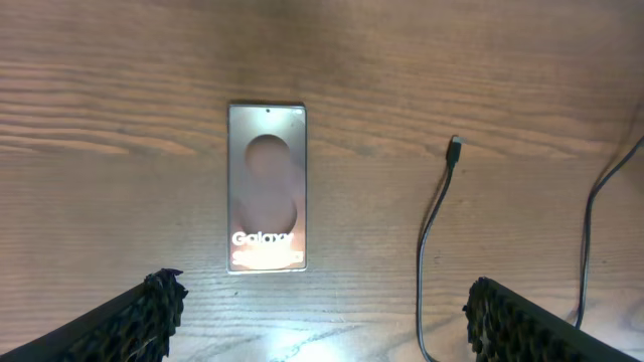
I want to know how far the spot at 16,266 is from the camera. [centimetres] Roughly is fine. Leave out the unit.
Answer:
29
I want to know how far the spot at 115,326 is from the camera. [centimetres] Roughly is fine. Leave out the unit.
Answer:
7
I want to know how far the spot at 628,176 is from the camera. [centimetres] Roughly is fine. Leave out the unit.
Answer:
42
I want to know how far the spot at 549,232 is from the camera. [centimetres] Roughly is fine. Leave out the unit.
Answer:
39
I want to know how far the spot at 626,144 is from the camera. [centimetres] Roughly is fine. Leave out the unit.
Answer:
42
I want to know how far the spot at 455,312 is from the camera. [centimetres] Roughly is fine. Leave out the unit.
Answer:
37
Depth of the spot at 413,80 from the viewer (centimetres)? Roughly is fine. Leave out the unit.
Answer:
36
